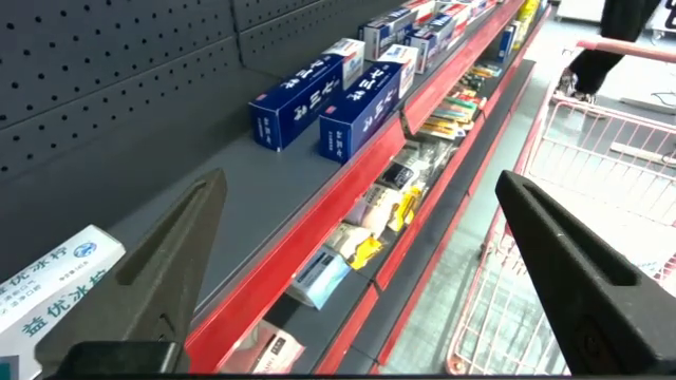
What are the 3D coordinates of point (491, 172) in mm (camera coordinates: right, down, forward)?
(769, -128, 1758)

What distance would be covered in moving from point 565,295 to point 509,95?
228.3cm

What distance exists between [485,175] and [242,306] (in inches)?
65.53

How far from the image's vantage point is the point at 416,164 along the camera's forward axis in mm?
910

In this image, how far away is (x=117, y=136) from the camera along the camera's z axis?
1.540ft

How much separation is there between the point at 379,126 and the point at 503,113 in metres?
1.756

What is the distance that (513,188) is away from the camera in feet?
0.394

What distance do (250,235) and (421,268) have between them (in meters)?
1.033

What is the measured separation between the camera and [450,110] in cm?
123.3

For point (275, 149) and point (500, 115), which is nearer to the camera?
point (275, 149)

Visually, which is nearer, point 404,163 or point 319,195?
point 319,195

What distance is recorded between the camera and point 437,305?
1289 millimetres

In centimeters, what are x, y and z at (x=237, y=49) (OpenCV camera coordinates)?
(-17.8, -26.1, 61.1)

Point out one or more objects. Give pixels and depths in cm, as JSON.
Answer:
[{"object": "white box", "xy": [48, 290], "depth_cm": 24.5}, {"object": "shelf", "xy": [243, 201], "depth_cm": 35.2}]

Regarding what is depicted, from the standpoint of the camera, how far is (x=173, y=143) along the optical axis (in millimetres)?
449

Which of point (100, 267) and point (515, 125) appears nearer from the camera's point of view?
point (100, 267)

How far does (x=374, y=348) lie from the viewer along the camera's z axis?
1.065 m

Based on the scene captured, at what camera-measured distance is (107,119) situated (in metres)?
0.468
